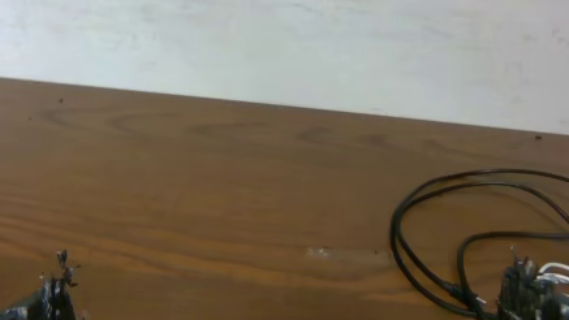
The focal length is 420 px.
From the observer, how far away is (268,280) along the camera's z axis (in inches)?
12.69

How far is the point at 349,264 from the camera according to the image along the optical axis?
0.34 metres

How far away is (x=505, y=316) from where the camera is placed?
93 mm

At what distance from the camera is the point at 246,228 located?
373mm

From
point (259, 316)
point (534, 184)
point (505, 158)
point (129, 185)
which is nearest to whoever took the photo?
point (259, 316)

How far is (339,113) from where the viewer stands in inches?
23.74

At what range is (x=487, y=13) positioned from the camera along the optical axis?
0.53m

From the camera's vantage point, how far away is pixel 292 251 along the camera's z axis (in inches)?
13.86

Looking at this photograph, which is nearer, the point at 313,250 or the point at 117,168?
the point at 313,250

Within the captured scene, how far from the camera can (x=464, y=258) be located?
36.2cm

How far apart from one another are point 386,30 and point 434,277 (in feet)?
1.11

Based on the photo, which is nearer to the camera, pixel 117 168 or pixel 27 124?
pixel 117 168

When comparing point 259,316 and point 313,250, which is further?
point 313,250

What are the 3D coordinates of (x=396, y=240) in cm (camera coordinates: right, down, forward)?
(9.9, 7.1, 37.6)

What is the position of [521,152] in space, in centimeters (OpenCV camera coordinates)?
(30.0, -0.9, 53.9)

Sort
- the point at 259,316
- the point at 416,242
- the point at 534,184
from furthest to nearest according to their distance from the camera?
the point at 534,184 > the point at 416,242 > the point at 259,316

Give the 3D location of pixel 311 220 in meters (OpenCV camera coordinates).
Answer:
(0.025, 0.056, 0.391)

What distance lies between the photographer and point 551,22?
0.53 metres

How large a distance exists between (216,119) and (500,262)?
368 millimetres

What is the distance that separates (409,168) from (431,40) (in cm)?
18.3

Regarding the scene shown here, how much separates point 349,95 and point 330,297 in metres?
0.35

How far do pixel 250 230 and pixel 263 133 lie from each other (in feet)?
0.62

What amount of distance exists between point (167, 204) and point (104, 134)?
165 millimetres
